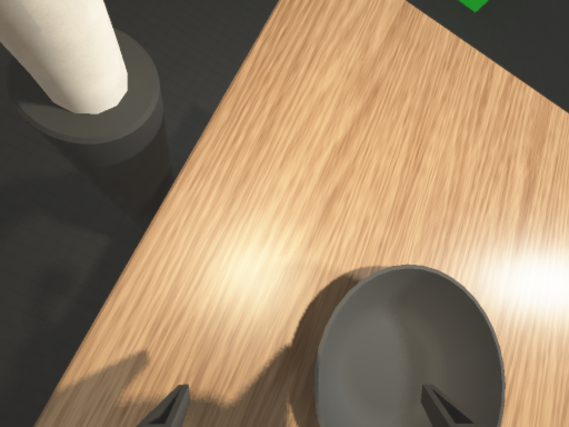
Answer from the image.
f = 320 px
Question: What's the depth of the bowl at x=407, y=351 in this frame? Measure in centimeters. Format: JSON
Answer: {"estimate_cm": 25.7}

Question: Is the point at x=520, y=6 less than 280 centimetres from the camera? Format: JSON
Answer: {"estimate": true}

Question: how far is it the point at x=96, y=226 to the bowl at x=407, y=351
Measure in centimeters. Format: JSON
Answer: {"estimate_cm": 105.8}

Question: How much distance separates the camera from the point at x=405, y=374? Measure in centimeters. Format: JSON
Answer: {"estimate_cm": 25.3}

